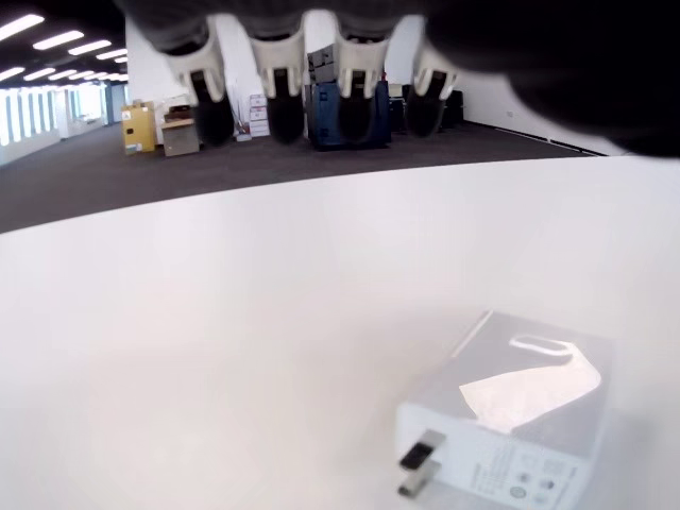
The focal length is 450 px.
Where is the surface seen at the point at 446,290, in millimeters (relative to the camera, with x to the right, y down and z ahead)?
(59, 19, 239)

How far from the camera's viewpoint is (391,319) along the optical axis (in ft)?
0.703

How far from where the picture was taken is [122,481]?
118 millimetres

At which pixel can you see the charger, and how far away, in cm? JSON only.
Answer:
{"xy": [509, 426], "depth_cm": 10.2}

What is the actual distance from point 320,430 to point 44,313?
20.3cm

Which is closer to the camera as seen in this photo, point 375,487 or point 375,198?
point 375,487

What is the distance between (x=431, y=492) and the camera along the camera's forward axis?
115 millimetres

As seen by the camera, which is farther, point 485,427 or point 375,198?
point 375,198

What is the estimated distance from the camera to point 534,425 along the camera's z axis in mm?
100

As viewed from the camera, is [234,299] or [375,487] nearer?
[375,487]

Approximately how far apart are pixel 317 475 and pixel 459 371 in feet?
0.179

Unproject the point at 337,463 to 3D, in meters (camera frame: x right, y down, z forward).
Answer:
(0.000, 0.066, 0.130)

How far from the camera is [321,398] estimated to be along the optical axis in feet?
0.527

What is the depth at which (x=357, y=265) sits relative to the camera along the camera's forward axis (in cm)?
27.8

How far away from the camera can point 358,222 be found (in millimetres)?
358

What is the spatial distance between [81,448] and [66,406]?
0.031m

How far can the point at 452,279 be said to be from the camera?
0.825ft
